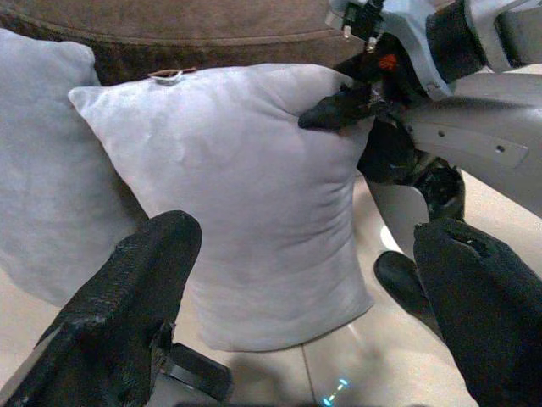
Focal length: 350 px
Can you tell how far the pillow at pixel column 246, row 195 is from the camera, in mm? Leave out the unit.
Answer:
319
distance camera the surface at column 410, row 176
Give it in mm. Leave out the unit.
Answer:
388
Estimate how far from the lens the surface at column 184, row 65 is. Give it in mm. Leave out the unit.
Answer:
355
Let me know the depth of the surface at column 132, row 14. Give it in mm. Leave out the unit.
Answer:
321
